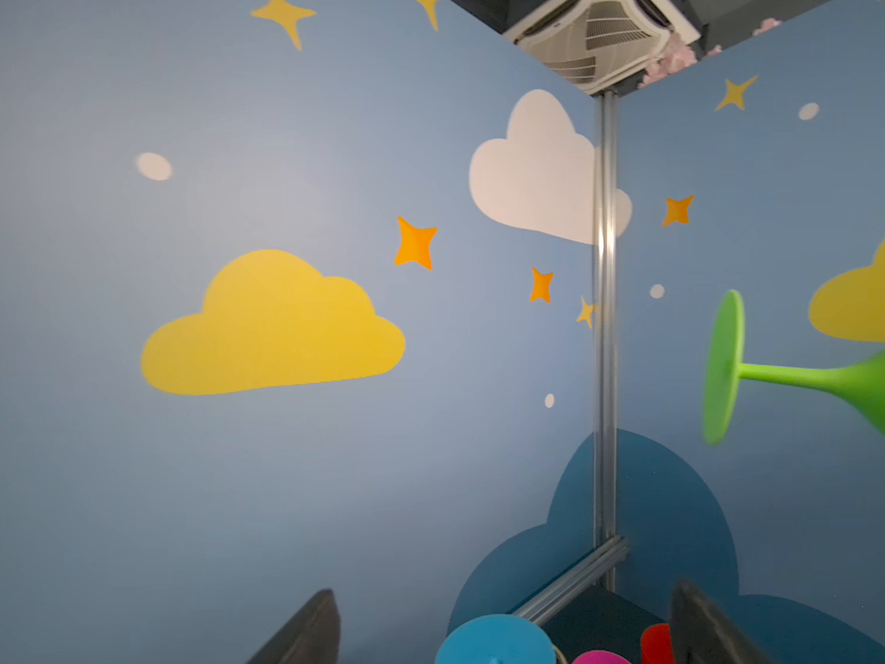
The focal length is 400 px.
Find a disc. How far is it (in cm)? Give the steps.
Pixel: (498, 654)
Edges: (438, 652), (554, 652)
Size in pixels = 554 - 438 = 116 px
True size ≈ 7.5 cm
Depth = focal length × true size / size in pixels = 400 × 7.5 / 116 = 25.9 cm
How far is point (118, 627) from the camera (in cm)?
33.5
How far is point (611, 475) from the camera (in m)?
0.846
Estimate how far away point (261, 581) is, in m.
0.412
